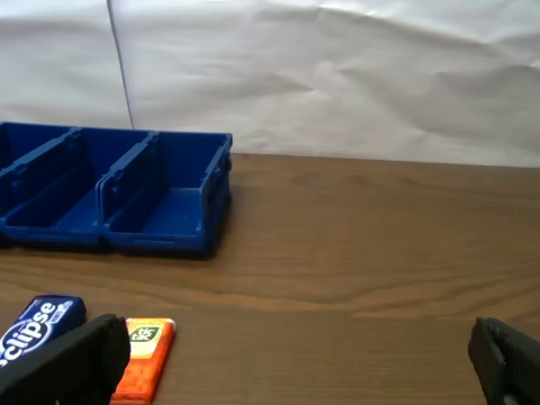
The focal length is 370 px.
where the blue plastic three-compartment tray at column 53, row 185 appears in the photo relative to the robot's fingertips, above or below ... above
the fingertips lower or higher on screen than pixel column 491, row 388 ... higher
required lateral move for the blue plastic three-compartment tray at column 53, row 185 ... left
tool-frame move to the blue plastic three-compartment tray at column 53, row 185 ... left: 29.0 cm, then down: 10.3 cm, then forward: 30.0 cm
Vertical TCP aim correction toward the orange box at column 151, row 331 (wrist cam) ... down
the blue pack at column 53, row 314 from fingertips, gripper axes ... left: 19.3 cm, then down: 13.1 cm, then forward: 12.9 cm
